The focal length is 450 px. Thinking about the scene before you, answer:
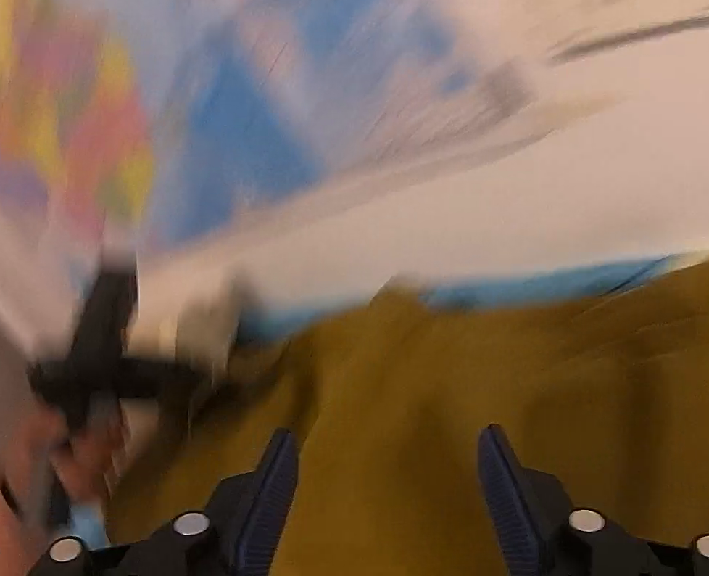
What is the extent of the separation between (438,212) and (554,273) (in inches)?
3.56

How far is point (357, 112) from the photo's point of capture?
0.272 meters

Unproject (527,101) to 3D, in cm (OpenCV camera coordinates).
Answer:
(9.3, -10.6, 22.0)

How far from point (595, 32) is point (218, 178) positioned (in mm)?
308

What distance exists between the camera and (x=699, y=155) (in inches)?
7.29

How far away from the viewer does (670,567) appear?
5.2cm

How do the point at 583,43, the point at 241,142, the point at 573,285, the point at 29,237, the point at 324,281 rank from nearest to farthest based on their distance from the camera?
the point at 583,43, the point at 573,285, the point at 241,142, the point at 324,281, the point at 29,237

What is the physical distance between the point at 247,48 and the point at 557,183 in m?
0.220

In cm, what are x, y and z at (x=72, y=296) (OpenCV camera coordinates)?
(-57.6, 0.4, 78.0)

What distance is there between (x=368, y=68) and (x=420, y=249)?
139 millimetres

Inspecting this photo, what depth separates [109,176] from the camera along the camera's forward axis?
44.1 centimetres

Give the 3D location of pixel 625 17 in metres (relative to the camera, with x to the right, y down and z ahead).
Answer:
(0.128, -0.138, 0.161)

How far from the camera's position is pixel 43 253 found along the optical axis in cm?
70.8

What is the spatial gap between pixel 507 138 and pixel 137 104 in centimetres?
31.2

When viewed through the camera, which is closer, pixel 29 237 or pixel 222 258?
pixel 222 258

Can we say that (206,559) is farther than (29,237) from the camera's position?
No

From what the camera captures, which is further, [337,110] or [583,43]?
[337,110]

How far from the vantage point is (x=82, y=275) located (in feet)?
2.217

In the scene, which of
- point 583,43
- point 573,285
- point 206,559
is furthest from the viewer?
point 573,285

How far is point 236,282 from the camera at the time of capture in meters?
0.468

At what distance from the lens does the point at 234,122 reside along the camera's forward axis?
0.318 meters

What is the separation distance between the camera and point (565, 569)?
0.192 ft

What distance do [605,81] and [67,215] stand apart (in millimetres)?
655
